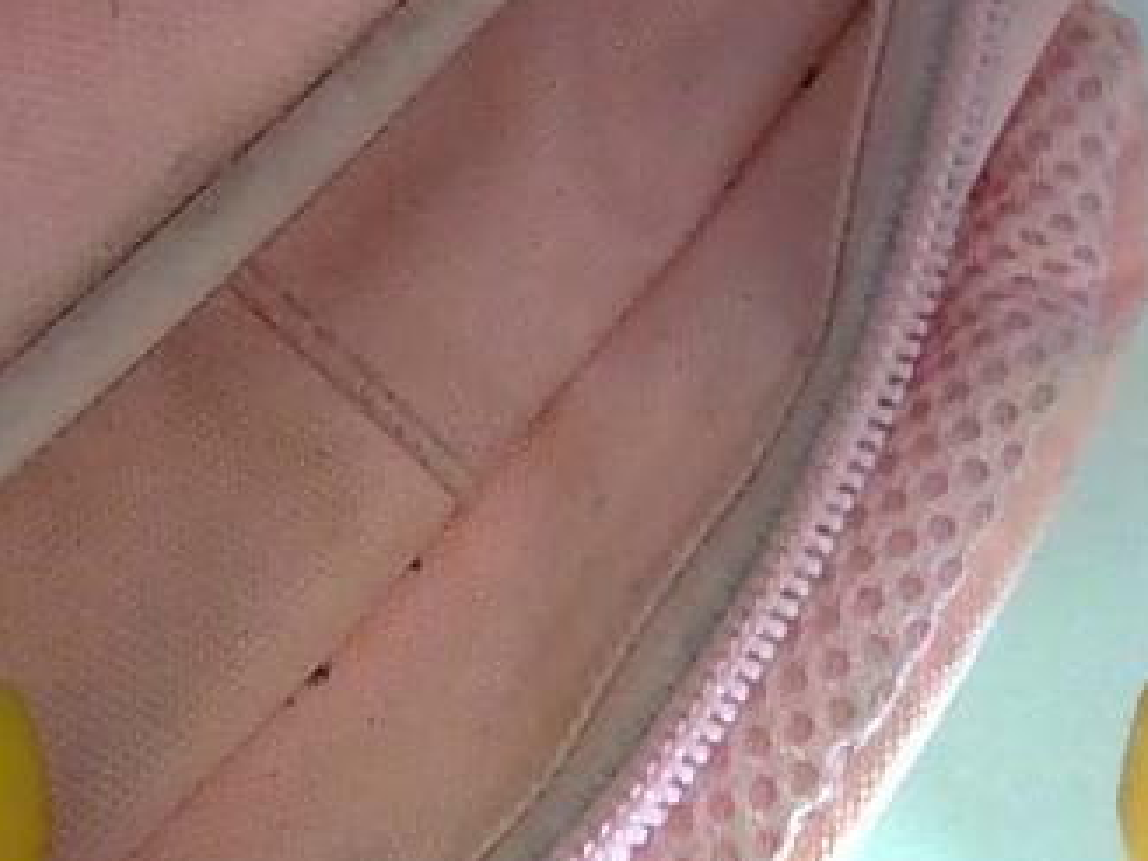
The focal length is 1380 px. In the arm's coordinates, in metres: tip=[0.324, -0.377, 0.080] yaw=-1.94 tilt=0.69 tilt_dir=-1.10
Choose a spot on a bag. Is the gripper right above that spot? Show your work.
Bag: at (295, 110)
Spot straight below the gripper: (517, 714)
Gap right in the picture ≈ -0.013 m
Gap up in the picture ≈ 0.045 m
Picture right, in the arm's axes = (cos(yaw), sin(yaw)) = (cos(-1.94), sin(-1.94)) = (-0.361, -0.933)
Picture up, in the arm's axes = (-sin(yaw), cos(yaw)) = (0.933, -0.361)
Move = gap right · picture right + gap up · picture up = -0.013 · (-0.361, -0.933) + 0.045 · (0.933, -0.361) = (0.047, -0.004) m
Target = tip + move = (0.324, -0.377) + (0.047, -0.004) = (0.371, -0.381) m
Distance to move = √(0.047² + (-0.004)²) = 0.047 m
Lined up (within 0.02 m)? 0.047 ≥ 0.02, so no
